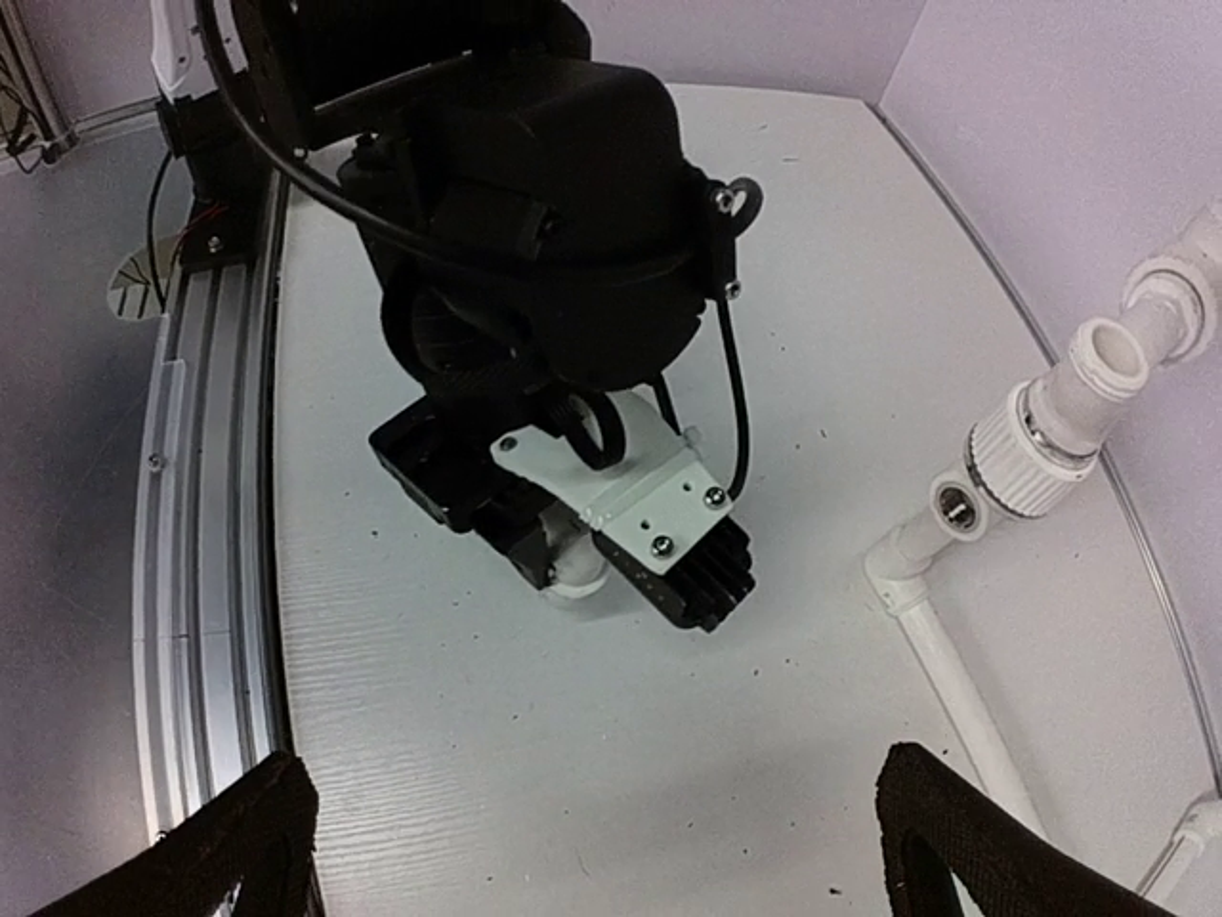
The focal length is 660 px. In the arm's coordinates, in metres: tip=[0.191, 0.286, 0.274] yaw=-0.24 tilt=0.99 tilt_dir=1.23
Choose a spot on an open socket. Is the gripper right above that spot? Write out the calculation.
Open socket: pixel (953, 505)
Where the gripper would land: (527, 796)
Error right in the picture: about 0.196 m
Error up in the picture: about 0.122 m
Picture right, in the arm's axes = (cos(yaw), sin(yaw)) = (cos(-0.24), sin(-0.24)) = (0.971, -0.238)
Picture up, in the arm's axes = (-sin(yaw), cos(yaw)) = (0.238, 0.971)
Move = error right * picture right + error up * picture up = 0.196 * (0.971, -0.238) + 0.122 * (0.238, 0.971) = (0.219, 0.072) m
Goal = tip + move = (0.191, 0.286) + (0.219, 0.072) = (0.410, 0.358) m
Distance to move = sqrt(0.219^2 + 0.072^2) = 0.231 m
Lined up (within 0.02 m)? 0.231 >= 0.02, so no
